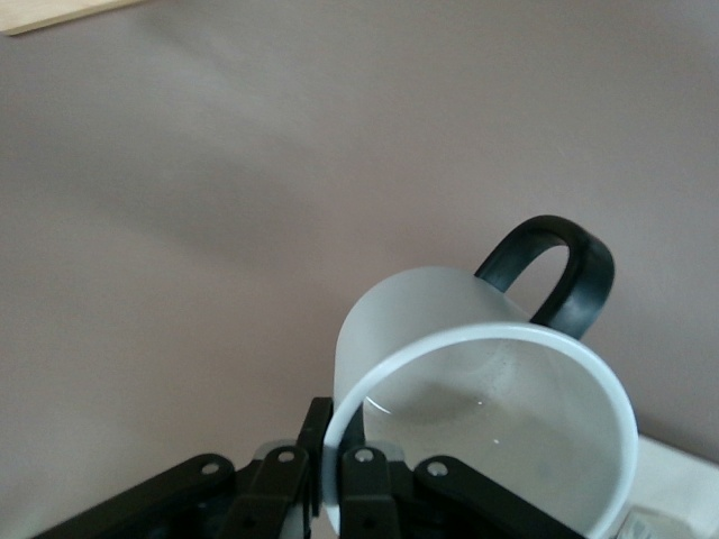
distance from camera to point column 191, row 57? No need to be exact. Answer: about 38 cm
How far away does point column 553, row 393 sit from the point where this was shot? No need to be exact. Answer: about 17 cm
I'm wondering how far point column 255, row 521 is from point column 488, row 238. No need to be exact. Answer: about 38 cm
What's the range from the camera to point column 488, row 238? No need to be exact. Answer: about 42 cm
